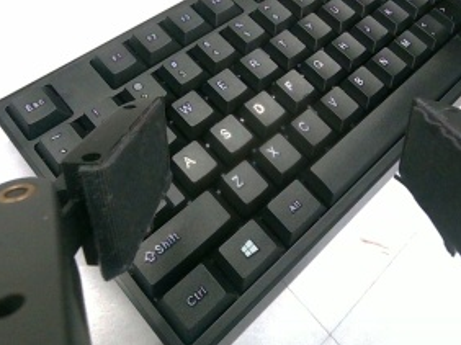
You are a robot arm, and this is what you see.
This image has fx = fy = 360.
> From this photo, how wide is the Ctrl key near (x=196, y=300), in millimetres? A rough figure will do. Just the number.
20
> Which one is closer up, the keyboard or the Ctrl key near (x=196, y=300)?
Ctrl key
